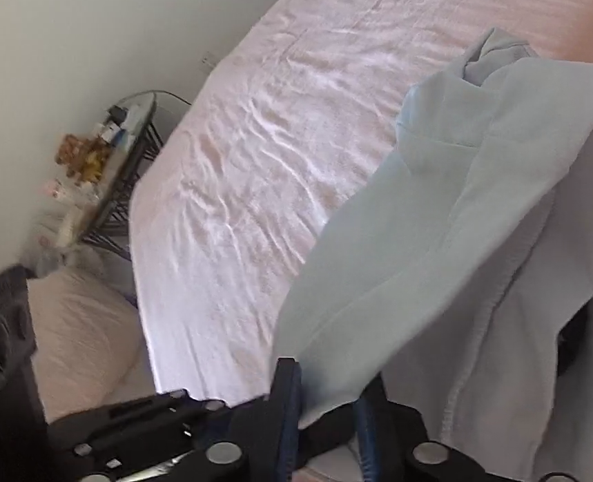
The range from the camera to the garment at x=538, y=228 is 11 centimetres.
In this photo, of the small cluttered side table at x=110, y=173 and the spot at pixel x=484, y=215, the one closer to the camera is the spot at pixel x=484, y=215.
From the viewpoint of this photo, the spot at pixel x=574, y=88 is 10 centimetres away.
